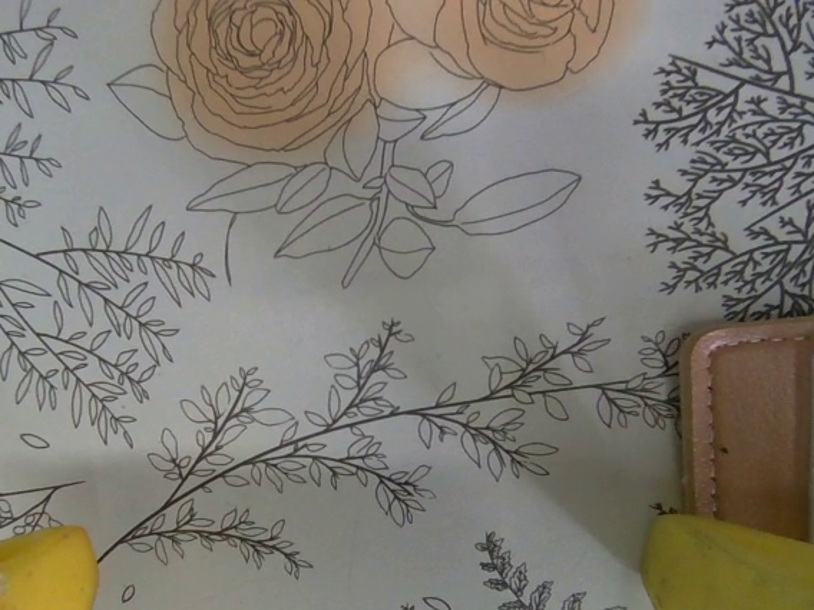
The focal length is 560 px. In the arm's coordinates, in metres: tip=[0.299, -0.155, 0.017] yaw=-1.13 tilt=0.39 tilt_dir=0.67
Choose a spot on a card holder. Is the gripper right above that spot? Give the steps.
Card holder: pixel (745, 387)
Where the gripper would land: (373, 537)
Offset right in the image ~ 0.060 m
Offset up in the image ~ 0.027 m
Image right, in the arm's axes = (cos(yaw), sin(yaw)) = (cos(-1.13), sin(-1.13)) = (0.427, -0.904)
Image up, in the arm's axes = (-sin(yaw), cos(yaw)) = (0.904, 0.427)
Move = offset right * image right + offset up * image up = 0.060 * (0.427, -0.904) + 0.027 * (0.904, 0.427) = (0.050, -0.043) m
Goal = tip + move = (0.299, -0.155) + (0.050, -0.043) = (0.349, -0.198) m
Distance to move = sqrt(0.050**2 + (-0.043)**2) = 0.066 m
Lined up (within 0.02 m)? 0.066 >= 0.02, so no
